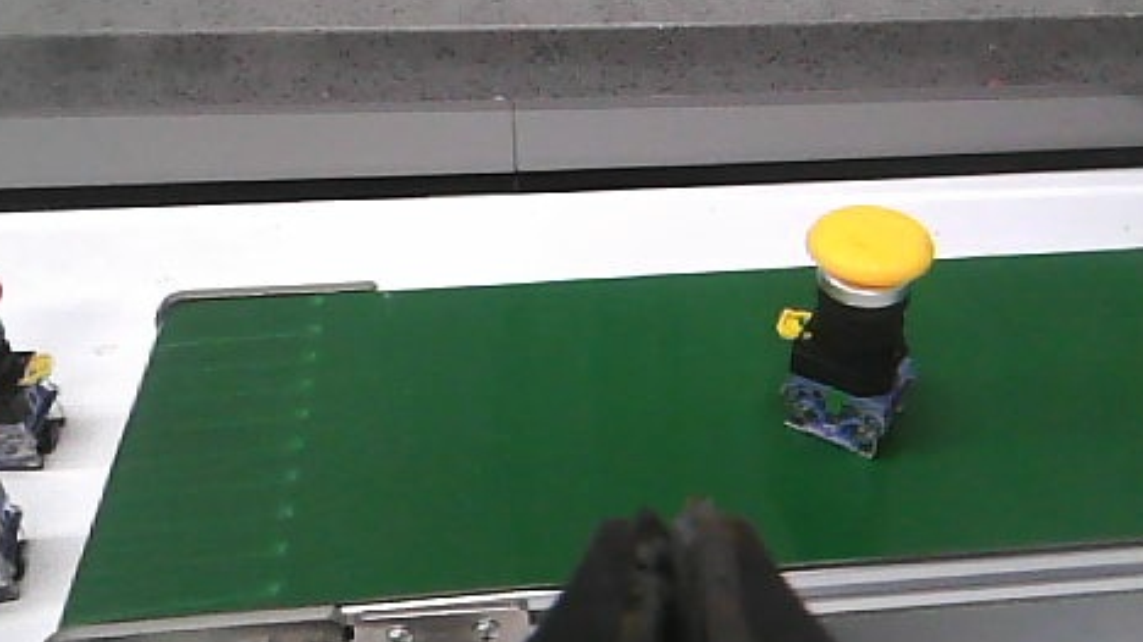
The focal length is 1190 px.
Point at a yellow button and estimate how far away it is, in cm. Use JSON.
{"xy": [875, 247], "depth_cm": 35.3}
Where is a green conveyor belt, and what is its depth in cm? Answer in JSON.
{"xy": [409, 443], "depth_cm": 38.9}
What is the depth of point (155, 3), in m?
0.579
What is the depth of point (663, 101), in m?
0.612
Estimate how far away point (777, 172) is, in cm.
65.6
